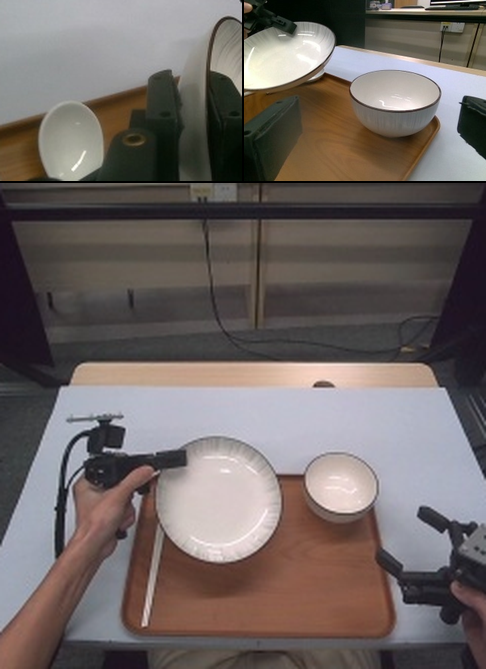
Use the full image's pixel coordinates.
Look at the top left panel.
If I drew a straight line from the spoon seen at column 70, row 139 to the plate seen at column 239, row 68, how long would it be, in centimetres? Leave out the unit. 12.2
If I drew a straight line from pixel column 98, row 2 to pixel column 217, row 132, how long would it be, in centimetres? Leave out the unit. 25.9
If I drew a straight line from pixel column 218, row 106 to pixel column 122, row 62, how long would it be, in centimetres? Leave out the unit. 20.5
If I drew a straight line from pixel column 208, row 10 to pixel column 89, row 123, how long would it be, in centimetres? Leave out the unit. 34.2
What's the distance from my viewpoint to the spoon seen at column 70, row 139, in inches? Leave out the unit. 7.5
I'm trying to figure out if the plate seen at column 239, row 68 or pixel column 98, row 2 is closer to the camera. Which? plate seen at column 239, row 68
